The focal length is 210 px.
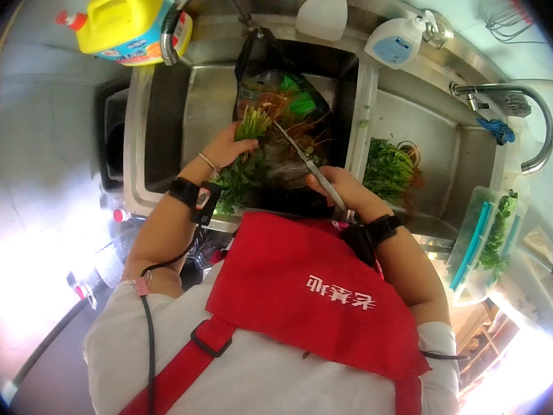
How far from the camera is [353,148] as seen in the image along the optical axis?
441mm

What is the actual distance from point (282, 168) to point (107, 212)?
3.171ft

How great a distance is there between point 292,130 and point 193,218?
0.304m

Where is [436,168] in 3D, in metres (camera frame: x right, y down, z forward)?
(0.612, -0.150, 0.636)

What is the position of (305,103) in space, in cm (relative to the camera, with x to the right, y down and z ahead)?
(7.3, -25.2, 46.8)

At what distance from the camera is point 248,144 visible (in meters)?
0.383

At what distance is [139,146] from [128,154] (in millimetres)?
48

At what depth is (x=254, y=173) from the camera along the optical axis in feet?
1.573

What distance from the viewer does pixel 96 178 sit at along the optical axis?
31.58 inches

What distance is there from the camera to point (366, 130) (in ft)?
1.393

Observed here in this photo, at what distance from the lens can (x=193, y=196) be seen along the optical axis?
33.3 centimetres

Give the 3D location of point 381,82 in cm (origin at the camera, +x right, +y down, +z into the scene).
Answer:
(41.1, -48.6, 64.8)

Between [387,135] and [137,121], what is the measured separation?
0.769m

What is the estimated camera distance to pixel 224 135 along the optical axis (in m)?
0.373

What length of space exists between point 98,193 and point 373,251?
1230 mm

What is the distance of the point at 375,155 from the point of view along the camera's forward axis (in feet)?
1.896

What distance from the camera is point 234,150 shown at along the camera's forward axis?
377 mm
